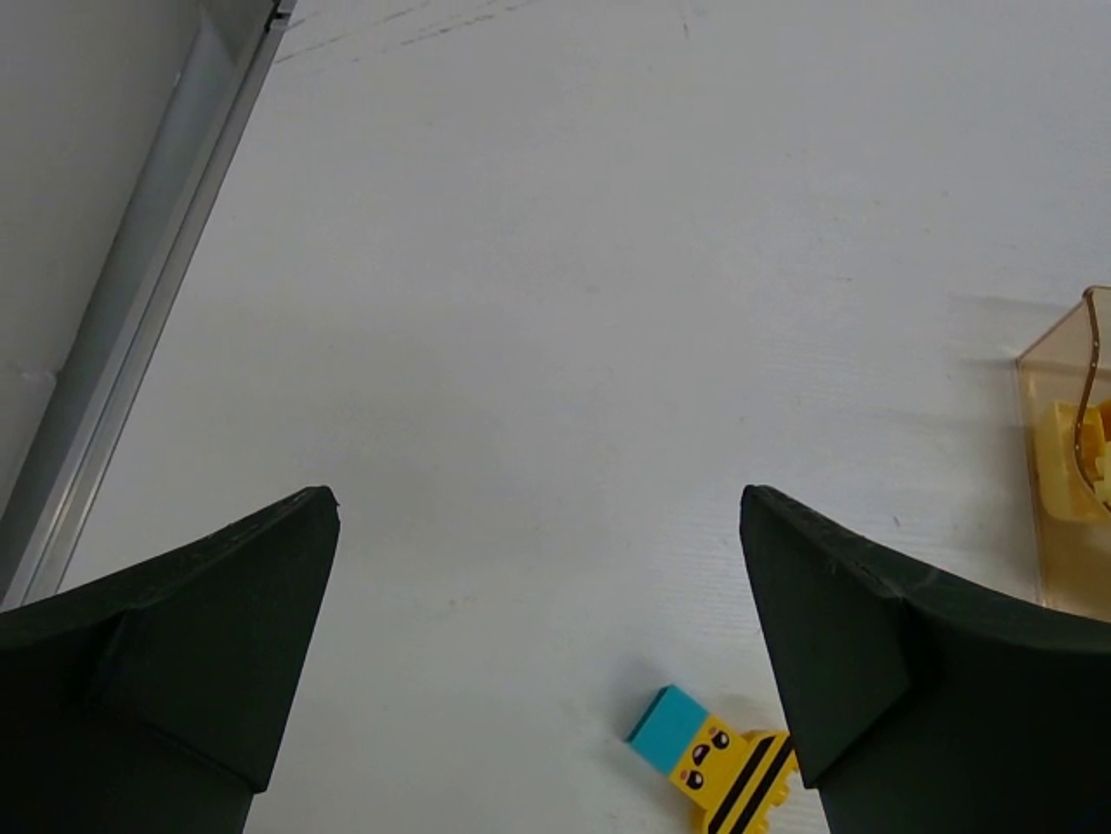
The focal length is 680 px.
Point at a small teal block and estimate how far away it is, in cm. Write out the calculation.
Location: (665, 727)
Opposite edges: (645, 760), (688, 695)
Size in pixels = sqrt((688 - 645)^2 + (760 - 695)^2) = 78 px
Real size: about 3.1 cm
Distance = focal length * real size / size in pixels = 680 * 3.1 / 78 = 27.0 cm
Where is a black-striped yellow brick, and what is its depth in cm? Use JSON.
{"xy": [745, 786], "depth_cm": 27.1}
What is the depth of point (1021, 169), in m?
0.432
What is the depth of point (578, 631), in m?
0.325
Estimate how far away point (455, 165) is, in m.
0.441
